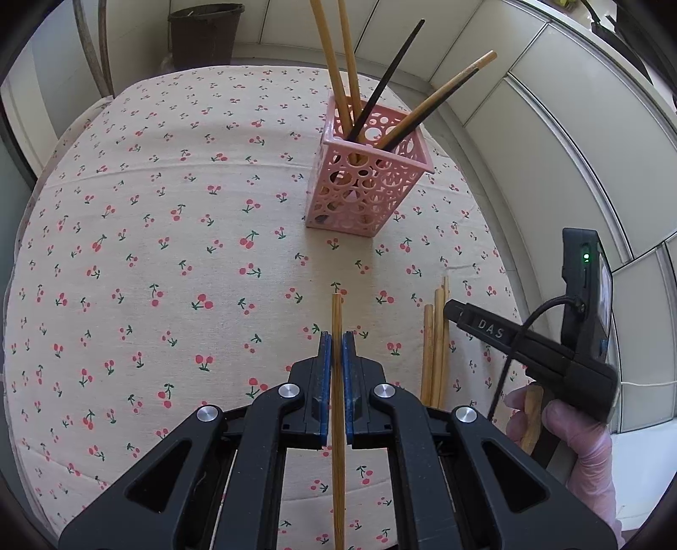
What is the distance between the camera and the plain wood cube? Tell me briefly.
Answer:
This photo doesn't show any plain wood cube.
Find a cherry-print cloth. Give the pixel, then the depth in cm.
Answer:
169,253, 18.4 centimeters
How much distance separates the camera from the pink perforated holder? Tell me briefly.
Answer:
Its depth is about 18.4 centimeters.
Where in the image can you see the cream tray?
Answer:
I can't tell, because I don't see any cream tray.
